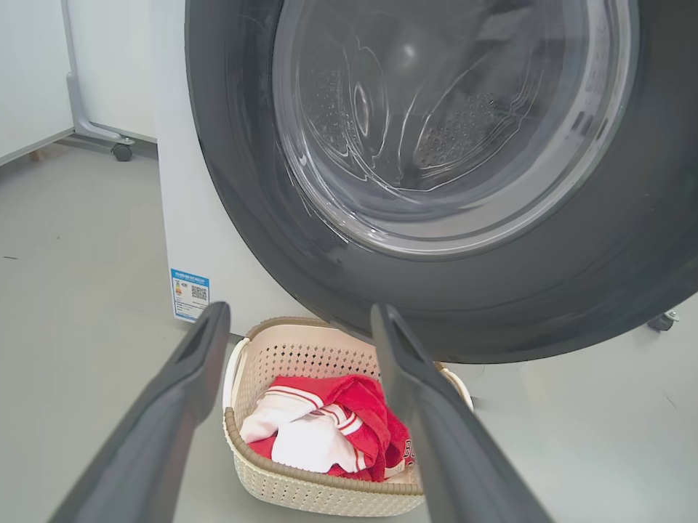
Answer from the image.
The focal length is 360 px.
What's the depth of the surface at (264,51) in this frame? [inches] Answer: 13.9in
Given the surface at (86,38) and the surface at (222,110), return the one closer to the camera. Answer: the surface at (222,110)
Say whether the surface at (105,338) sits closer to the lens than the surface at (494,46) does. Answer: no
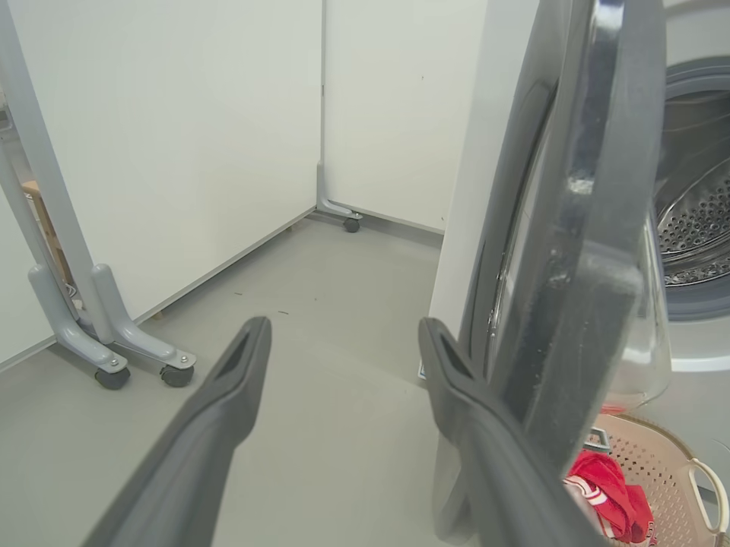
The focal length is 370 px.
What's the depth of the surface at (299,294) in this frame? [inches] Answer: 38.7in
Given the surface at (648,469) and the surface at (63,411), return the one closer to the camera. Answer: the surface at (648,469)
Say whether the surface at (363,415) sits closer to the lens than the surface at (327,206) does. Answer: yes
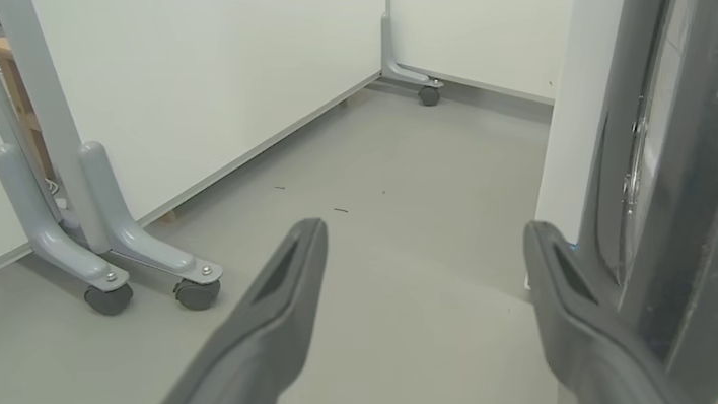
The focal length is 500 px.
What's the depth of the surface at (357,153) in this frame? [inches] Answer: 43.0in
Given the surface at (393,172) and the surface at (191,260), return the one closer to the camera. Answer: the surface at (191,260)
Say whether the surface at (336,377) sits closer to the lens than the surface at (421,199) does. Answer: yes
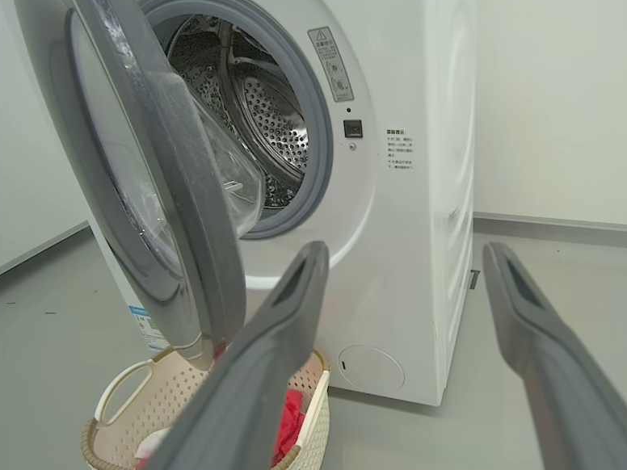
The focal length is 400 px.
What's the depth of the surface at (337,367) in this frame? [inches] Answer: 25.8in
Given the surface at (393,300) and the surface at (493,232), return the one closer to the camera. Answer: the surface at (393,300)
Say whether the surface at (390,153) sits closer to the lens than the surface at (350,408) does. Answer: yes
